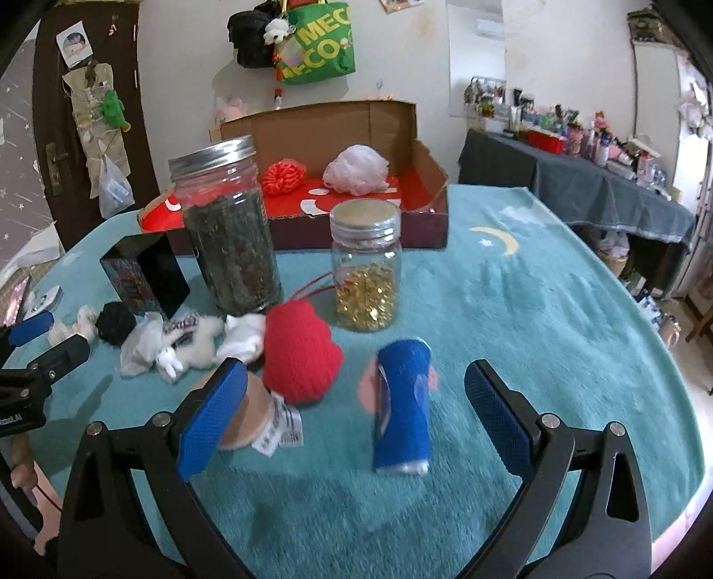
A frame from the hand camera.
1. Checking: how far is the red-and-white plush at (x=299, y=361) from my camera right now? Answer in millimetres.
136 mm
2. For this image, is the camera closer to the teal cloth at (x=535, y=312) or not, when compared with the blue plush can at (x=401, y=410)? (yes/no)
no
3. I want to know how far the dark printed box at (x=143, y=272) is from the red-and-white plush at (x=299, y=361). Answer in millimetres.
148 mm
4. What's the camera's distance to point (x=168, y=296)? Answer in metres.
0.198 m
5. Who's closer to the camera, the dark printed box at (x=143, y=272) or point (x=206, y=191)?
point (x=206, y=191)
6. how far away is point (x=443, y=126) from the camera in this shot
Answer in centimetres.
111.6 cm
